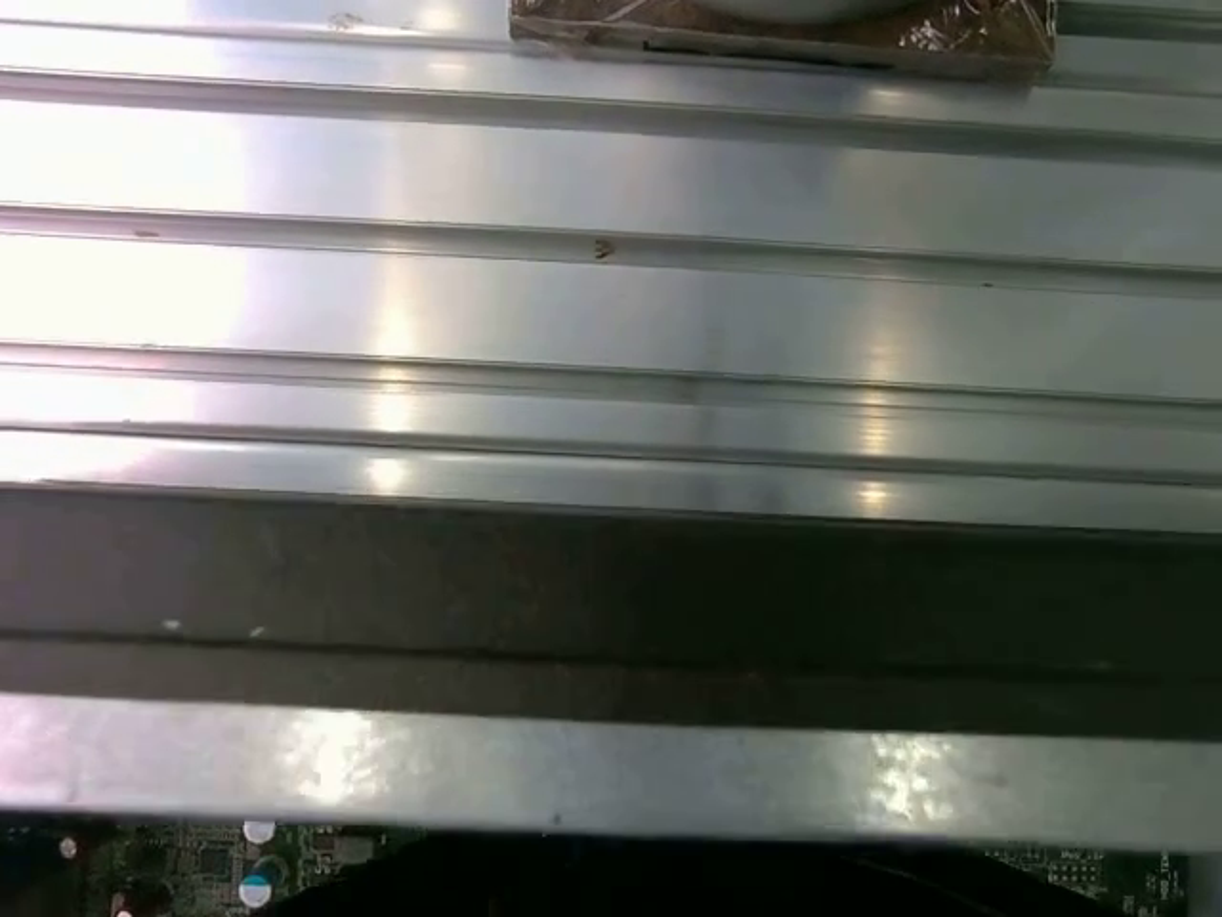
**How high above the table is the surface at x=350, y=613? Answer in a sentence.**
The surface at x=350, y=613 is 0.175 metres above the table.

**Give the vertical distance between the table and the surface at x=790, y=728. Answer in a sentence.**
Relative to the table, the height of the surface at x=790, y=728 is 0.174 metres.

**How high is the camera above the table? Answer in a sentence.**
The lens's height over the table is 0.223 metres.

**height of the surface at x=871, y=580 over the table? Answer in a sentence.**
Relative to the table, the height of the surface at x=871, y=580 is 0.174 metres.

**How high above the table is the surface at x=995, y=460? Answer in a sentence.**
Relative to the table, the height of the surface at x=995, y=460 is 0.000 metres.

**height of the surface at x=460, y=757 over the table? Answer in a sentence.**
Measured up from the table, the surface at x=460, y=757 is at 0.175 metres.

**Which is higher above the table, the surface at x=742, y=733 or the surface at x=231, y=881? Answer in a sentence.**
The one that's higher is the surface at x=742, y=733.

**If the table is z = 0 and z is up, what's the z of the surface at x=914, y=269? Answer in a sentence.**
Measured up from the table, the surface at x=914, y=269 is at 0.000 metres.

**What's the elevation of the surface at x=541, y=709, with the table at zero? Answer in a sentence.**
Measured up from the table, the surface at x=541, y=709 is at 0.175 metres.

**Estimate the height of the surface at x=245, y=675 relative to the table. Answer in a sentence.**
Measured up from the table, the surface at x=245, y=675 is at 0.175 metres.

